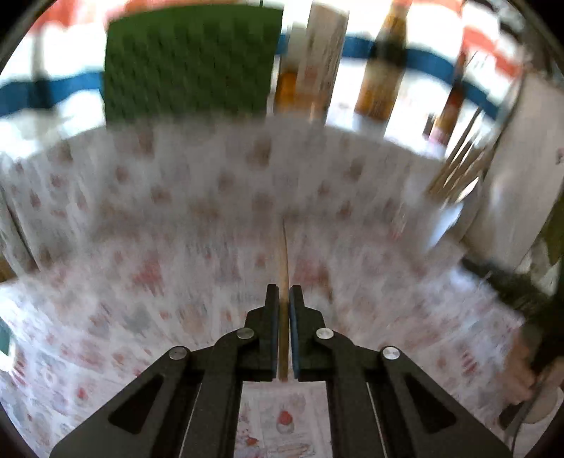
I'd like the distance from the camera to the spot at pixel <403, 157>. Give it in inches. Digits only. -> 11.0
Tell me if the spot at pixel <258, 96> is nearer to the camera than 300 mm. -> Yes
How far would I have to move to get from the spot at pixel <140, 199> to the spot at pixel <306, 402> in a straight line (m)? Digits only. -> 0.280
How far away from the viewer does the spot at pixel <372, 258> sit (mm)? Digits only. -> 275
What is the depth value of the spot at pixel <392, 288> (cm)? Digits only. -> 23.7
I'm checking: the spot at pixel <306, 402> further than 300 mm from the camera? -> No
